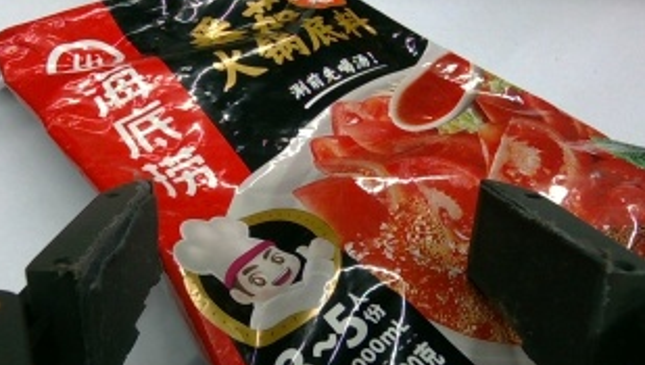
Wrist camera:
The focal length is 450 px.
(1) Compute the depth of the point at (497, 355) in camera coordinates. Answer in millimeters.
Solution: 82 millimeters
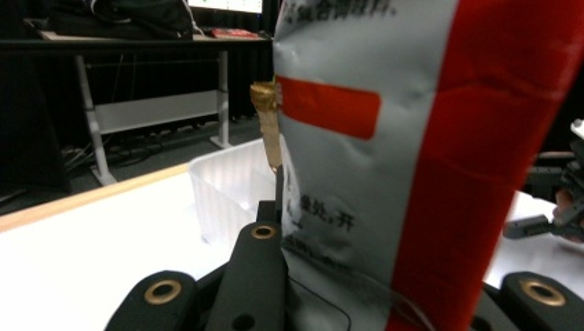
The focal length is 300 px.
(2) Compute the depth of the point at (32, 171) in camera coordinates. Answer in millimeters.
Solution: 1225 millimeters
